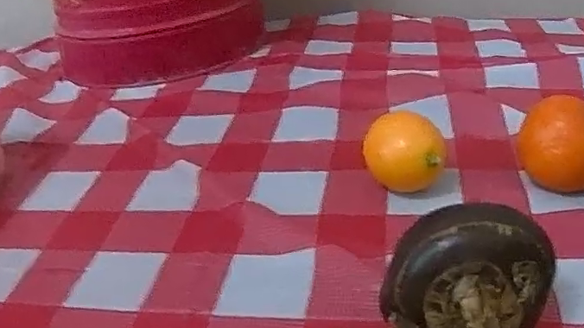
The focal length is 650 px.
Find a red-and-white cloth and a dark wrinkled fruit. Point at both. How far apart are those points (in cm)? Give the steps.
Red-and-white cloth: at (165, 235), depth ≈ 24.5 cm
Dark wrinkled fruit: at (467, 282), depth ≈ 16.3 cm
Difference in the image plane ≈ 10.1 cm
Depth difference = 24.5 − 16.3 = 8.2 cm
Total distance = √(difference in the image plane² + depth difference²) = √(10.1² + 8.2²) = 13.0 cm
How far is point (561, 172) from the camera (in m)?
0.242
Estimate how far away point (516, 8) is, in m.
0.493
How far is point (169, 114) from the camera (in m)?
0.347
